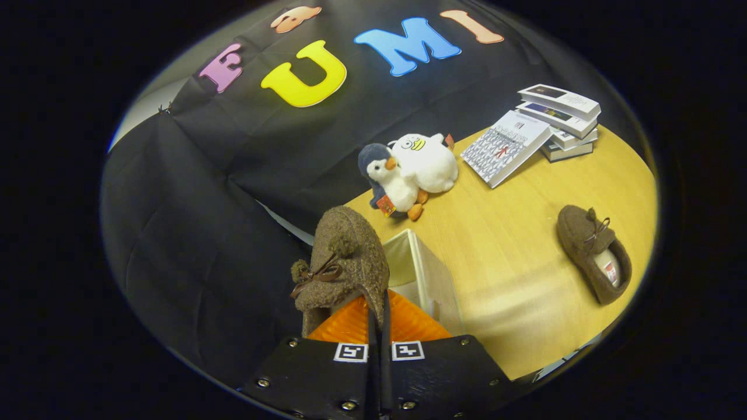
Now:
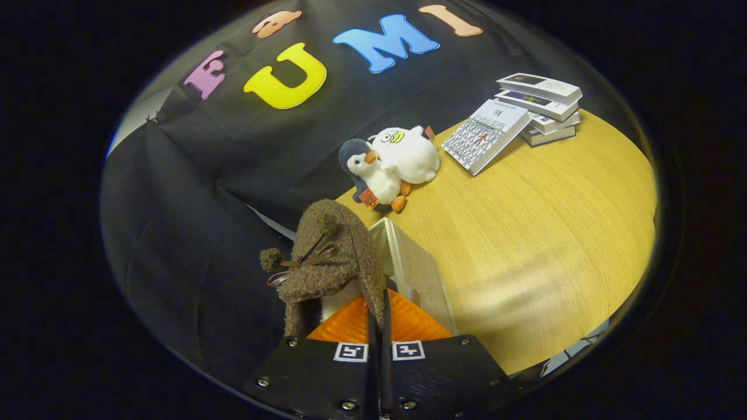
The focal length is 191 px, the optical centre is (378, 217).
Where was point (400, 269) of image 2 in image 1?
[422, 281]
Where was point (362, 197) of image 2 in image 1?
[379, 203]
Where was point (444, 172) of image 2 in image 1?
[463, 183]
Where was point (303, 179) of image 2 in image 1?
[317, 179]
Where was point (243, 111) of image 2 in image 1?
[259, 107]
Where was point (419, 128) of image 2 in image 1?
[439, 136]
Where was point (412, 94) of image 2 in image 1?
[433, 100]
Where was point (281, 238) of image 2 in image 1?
[290, 236]
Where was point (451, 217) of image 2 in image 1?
[468, 229]
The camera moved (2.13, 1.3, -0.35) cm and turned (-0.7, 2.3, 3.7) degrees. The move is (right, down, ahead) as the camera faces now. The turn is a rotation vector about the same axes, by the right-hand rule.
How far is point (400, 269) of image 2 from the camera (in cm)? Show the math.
Match in image 1: (422, 281)
Lens distortion: too large to triangulate
Estimated depth ≈ 19.3 cm
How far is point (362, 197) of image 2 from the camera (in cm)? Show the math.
Match in image 1: (379, 203)
Lens distortion: small
Corrected for the turn = (379, 203) rotated by (0.7, -2.3, -3.7) degrees = (370, 201)
Disparity in x = 370 - 362 = 8 px, too small to triangulate
Estimated depth ≈ 46.8 cm
